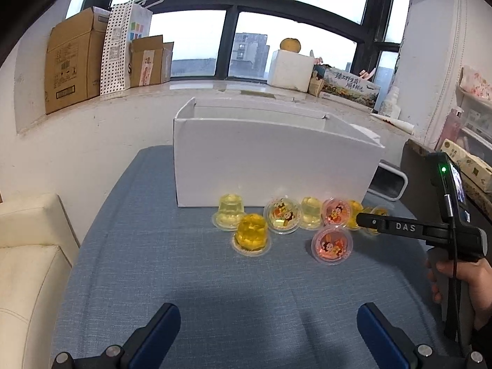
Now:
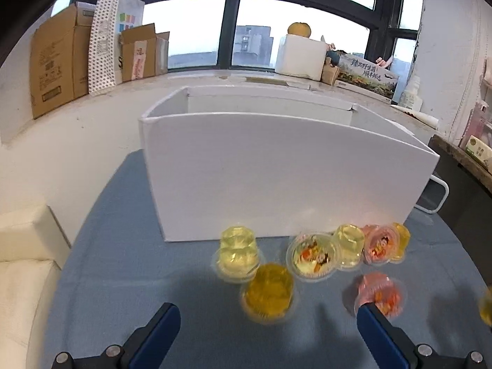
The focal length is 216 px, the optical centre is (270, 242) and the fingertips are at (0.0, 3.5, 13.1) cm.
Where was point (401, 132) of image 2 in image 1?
[361, 133]
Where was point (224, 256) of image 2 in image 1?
[221, 215]
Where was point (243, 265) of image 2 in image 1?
[234, 221]
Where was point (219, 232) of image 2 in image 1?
[218, 198]
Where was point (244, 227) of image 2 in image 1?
[236, 195]
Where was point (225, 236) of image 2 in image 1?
[222, 201]
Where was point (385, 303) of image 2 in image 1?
[335, 245]
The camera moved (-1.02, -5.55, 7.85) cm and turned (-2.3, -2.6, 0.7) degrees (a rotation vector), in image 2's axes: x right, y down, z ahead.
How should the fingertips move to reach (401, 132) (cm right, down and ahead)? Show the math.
Same point in image 1: (361, 133)
Lens distortion: too large to triangulate
Estimated depth ~ 21.6 cm
Right of the camera ~ 17.2 cm
Down from the camera ~ -14.4 cm
From the fingertips = (right, down, depth) - fingertips = (17.2, -14.4, 21.6) - (0.0, 3.5, 13.1) = (17.2, -17.9, 8.5) cm
Between the fingers? no
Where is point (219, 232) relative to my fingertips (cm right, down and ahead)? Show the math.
Same point in image 1: (218, 198)
Lens distortion: small
Corrected for the turn = (218, 198) rotated by (2.3, 2.6, -0.7) degrees = (227, 190)
Disparity in y = 190 - 232 = -42 px
Pixels from centre = 190 - 242 = -52 px
Depth = (focal length * move down - pixels from centre * move ahead) / disparity = (216 * (-5.55) - (-52) * 7.85) / (-42) = (-1198.8 - (-408.2)) / (-42) = -790.6 / (-42) = 18.8 cm
Right of the camera ~ -4.6 cm
Down from the camera ~ -0.8 cm
From the fingertips = (right, down, depth) - fingertips = (-4.6, -0.8, 18.8) - (0.0, 3.5, 13.1) = (-4.6, -4.3, 5.7) cm
Between the fingers? no
